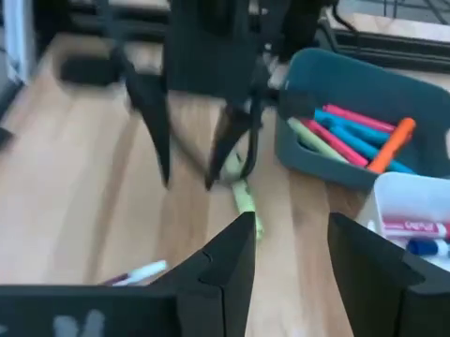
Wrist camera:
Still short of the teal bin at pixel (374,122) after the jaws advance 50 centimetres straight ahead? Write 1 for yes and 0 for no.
0
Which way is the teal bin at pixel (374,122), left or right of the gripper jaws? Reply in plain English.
For alignment with the teal bin at pixel (374,122), the direction of travel is right.
